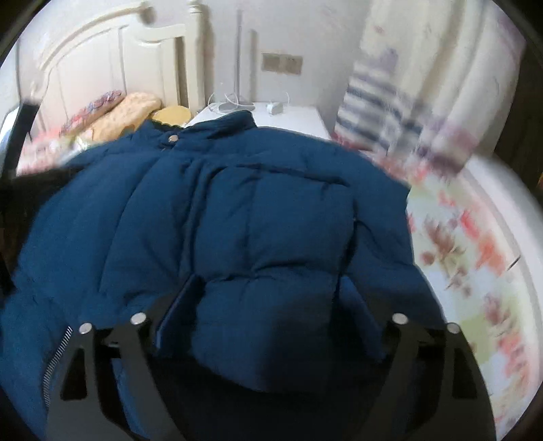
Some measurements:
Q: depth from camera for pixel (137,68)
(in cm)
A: ~64.1 cm
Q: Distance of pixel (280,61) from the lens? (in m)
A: ~0.709 m
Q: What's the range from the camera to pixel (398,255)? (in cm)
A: ~11.8 cm
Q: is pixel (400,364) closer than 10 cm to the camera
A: yes
